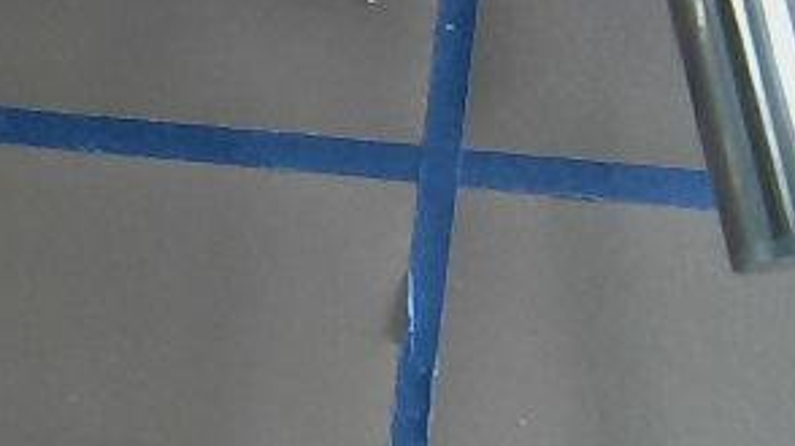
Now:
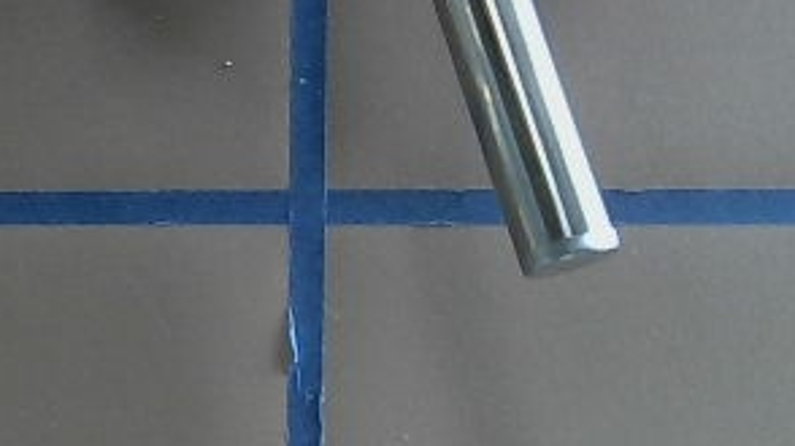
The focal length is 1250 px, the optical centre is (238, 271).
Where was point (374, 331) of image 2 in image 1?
[499, 305]
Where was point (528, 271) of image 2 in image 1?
[739, 267]
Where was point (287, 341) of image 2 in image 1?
[404, 308]
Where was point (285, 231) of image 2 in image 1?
[413, 189]
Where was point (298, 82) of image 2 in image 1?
[444, 28]
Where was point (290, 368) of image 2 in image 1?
[404, 337]
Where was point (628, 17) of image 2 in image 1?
out of view
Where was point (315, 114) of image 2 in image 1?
[458, 65]
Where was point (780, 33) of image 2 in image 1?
out of view
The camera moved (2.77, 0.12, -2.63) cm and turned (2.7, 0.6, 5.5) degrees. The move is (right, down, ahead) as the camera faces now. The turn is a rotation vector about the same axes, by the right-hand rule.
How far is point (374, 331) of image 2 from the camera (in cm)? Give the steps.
Match in image 1: (499, 305)
Lens distortion: small
With the camera's turn undone = (499, 305) rotated by (-2.7, -0.6, -5.5) degrees = (491, 339)
Parallax in x = 491 - 374 = 117 px
Pixels from centre = 491 - 238 = 253 px
Depth = (focal length * move right - pixels from centre * move ahead) / parallax = (1250 * 2.77 - 253 * (-2.63)) / 117 = (3462.5 - (-665.39)) / 117 = 4127.89 / 117 = 35.3 cm
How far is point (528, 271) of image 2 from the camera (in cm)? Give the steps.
Match in image 1: (739, 267)
Lens distortion: small
With the camera's turn undone = (739, 267) rotated by (-2.7, -0.6, -5.5) degrees = (724, 279)
Parallax in x = 724 - 528 = 196 px
Pixels from centre = 724 - 238 = 486 px
Depth = (focal length * move right - pixels from centre * move ahead) / parallax = (1250 * 2.77 - 486 * (-2.63)) / 196 = (3462.5 - (-1278.18)) / 196 = 4740.68 / 196 = 24.2 cm
